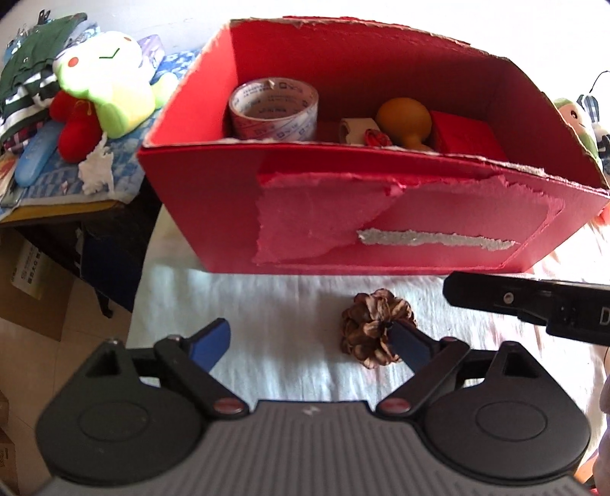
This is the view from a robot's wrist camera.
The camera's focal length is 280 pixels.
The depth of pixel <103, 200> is 25.9 centimetres.
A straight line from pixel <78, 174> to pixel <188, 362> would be 33.9 centimetres long.
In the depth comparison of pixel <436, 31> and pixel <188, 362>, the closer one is pixel <188, 362>.
